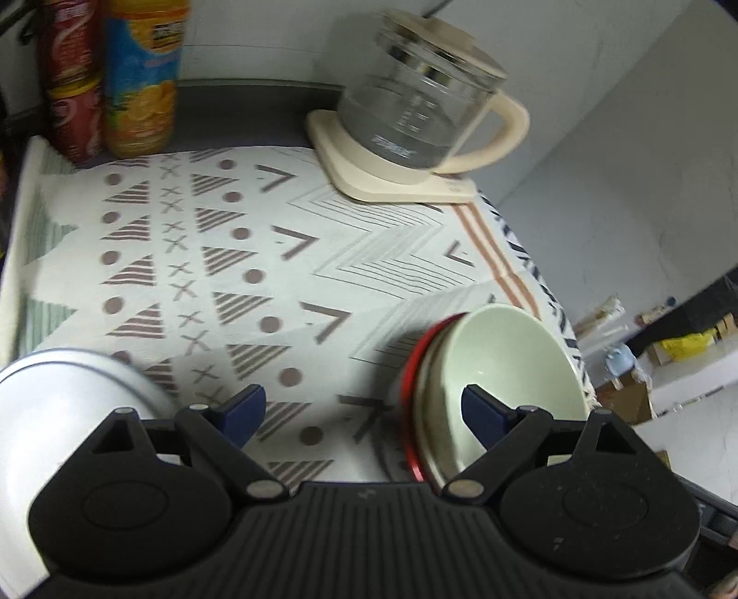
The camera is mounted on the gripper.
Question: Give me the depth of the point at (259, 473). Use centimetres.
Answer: The depth is 6.5 centimetres.

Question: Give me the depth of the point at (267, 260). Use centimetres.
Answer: The depth is 28.5 centimetres.

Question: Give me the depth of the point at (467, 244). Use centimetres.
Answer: The depth is 41.7 centimetres.

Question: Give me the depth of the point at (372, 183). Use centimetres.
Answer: The depth is 35.5 centimetres.

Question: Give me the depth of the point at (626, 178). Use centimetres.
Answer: The depth is 68.1 centimetres.

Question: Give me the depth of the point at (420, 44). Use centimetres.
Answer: The depth is 23.5 centimetres.

